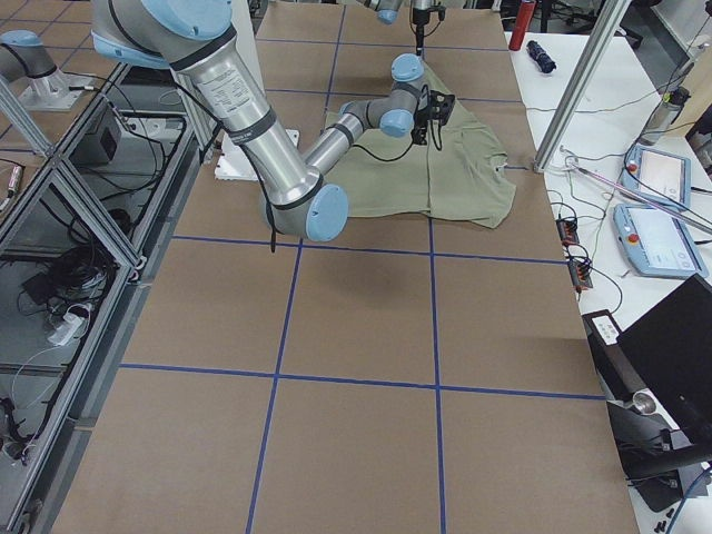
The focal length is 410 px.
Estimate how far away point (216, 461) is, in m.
0.911
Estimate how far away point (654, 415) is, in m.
1.046
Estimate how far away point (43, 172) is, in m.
1.493
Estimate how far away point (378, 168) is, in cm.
145.1
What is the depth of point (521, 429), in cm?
95.1
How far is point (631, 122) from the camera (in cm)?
177.7
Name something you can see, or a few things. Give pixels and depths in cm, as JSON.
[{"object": "red bottle", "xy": [523, 18], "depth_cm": 197.5}, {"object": "orange black electronics board", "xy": [567, 230], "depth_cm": 137.4}, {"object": "dark blue folded umbrella", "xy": [543, 60], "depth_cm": 198.6}, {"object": "black monitor", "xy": [671, 348], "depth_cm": 86.5}, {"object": "black control box", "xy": [99, 142], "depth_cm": 238.9}, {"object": "grey water bottle", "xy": [672, 102], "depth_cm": 155.5}]
